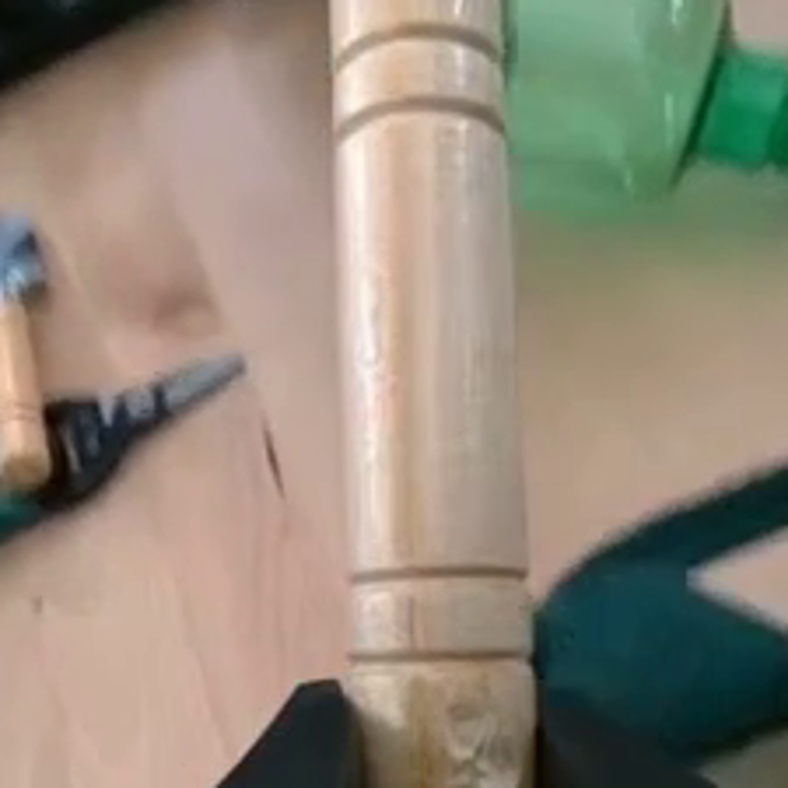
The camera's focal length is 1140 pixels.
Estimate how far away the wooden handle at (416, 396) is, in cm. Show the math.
Physical span ≈ 1.5 cm
Edges: (347, 398), (515, 394)
Span in pixels = √((515 − 347)² + (398 − 394)²) = 168 px
Distance = focal length × physical span / span in pixels = 1140 × 1.5 / 168 = 10.2 cm
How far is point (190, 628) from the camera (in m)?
0.339
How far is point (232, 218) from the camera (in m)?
0.432
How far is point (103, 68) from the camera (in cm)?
51.7
